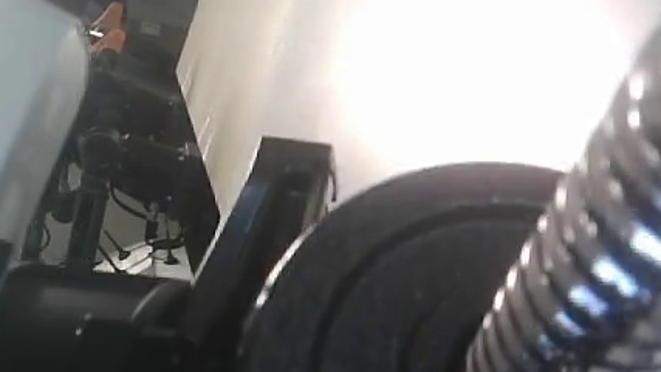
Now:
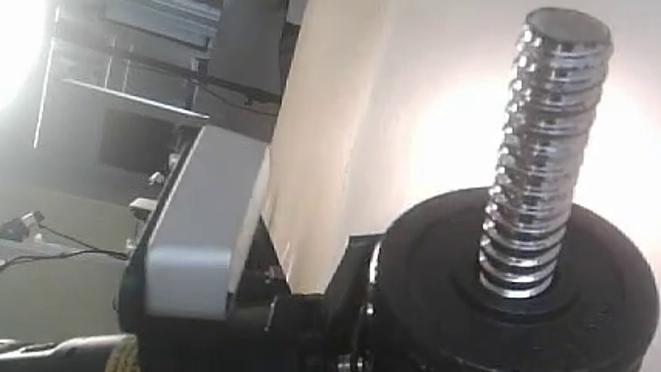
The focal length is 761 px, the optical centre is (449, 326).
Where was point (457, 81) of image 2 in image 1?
out of view
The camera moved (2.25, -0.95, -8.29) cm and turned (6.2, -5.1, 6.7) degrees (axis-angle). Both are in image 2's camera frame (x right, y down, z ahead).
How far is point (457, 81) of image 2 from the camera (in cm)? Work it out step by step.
In image 1: out of view, so can't triangulate
Depth by eye ≈ 54.1 cm
